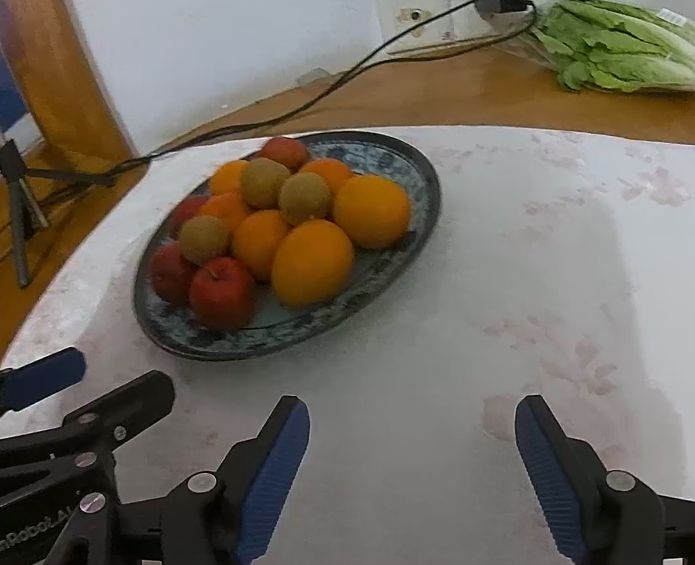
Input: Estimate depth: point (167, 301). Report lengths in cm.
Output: 19.2 cm
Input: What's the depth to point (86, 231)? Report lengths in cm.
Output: 34.8 cm
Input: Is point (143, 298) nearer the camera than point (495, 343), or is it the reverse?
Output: Point (495, 343)
